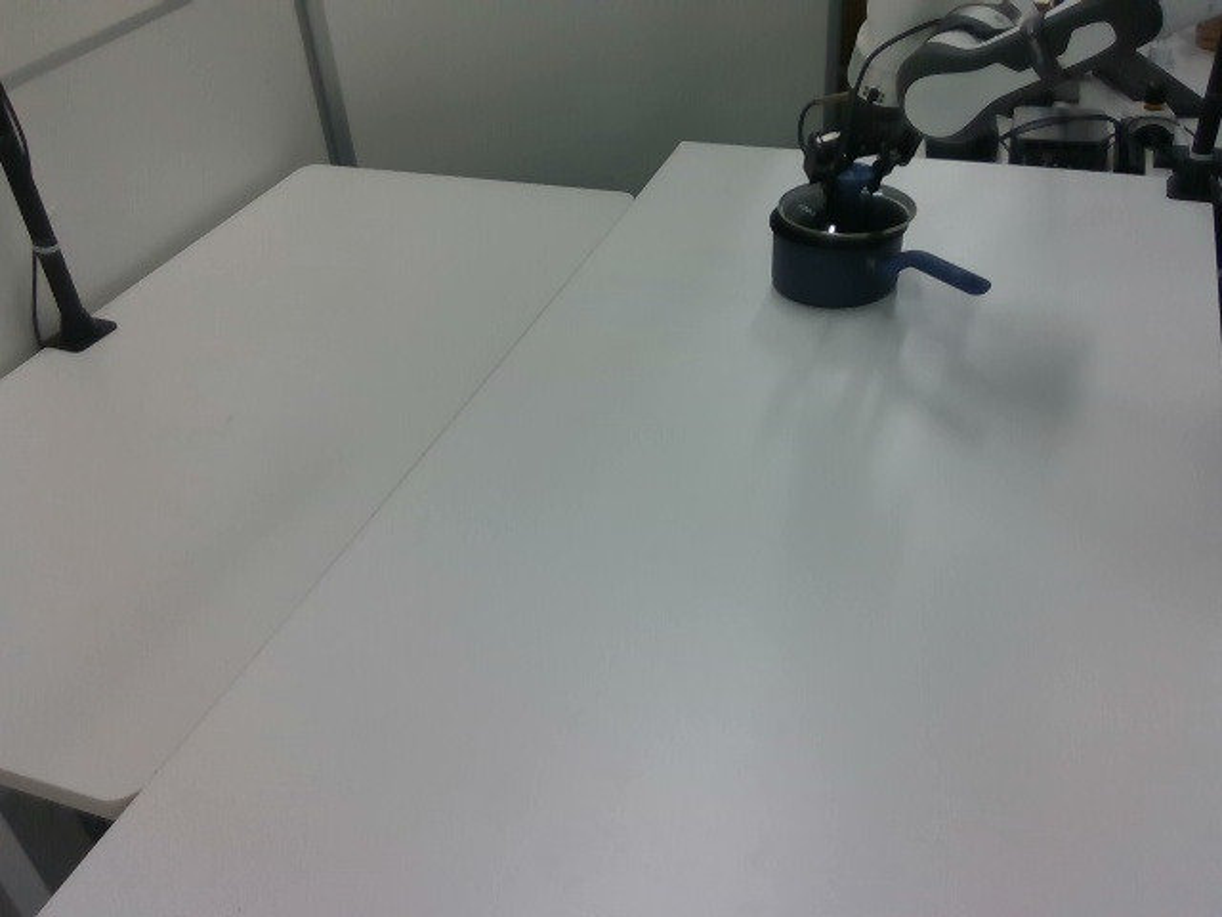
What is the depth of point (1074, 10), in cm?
102.2
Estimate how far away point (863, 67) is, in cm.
125.6
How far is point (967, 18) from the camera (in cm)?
114.8
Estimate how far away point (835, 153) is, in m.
1.40
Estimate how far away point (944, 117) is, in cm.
113.4
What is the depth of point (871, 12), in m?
1.21
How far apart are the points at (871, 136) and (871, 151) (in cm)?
6.0
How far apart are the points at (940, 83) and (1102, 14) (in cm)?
15.7
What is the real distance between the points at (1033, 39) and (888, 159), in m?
0.35
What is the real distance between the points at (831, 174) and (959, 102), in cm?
29.4
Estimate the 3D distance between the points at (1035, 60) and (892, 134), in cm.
27.9
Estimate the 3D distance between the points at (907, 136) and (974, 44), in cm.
26.9
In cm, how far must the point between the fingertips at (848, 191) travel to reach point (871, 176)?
3.3
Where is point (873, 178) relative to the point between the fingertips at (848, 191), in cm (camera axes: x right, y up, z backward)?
2.9, 1.5, 0.8
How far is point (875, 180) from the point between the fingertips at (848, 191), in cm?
3.5
